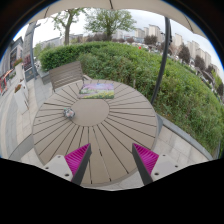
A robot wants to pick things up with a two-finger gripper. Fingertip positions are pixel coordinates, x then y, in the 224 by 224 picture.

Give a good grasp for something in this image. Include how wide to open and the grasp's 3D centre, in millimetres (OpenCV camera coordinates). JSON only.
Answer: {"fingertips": [[64, 118], [74, 110]], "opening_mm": 79, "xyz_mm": [-253, 13, 473]}

